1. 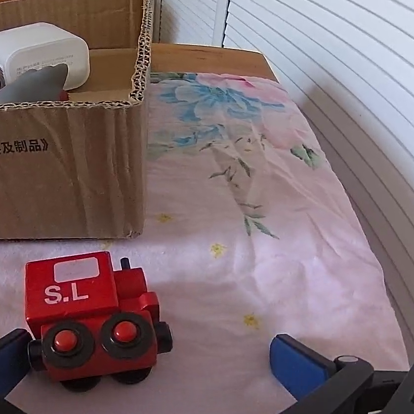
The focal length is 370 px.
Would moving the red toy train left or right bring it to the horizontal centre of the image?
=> right
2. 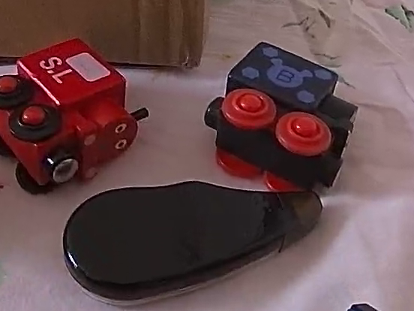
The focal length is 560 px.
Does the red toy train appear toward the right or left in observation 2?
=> left
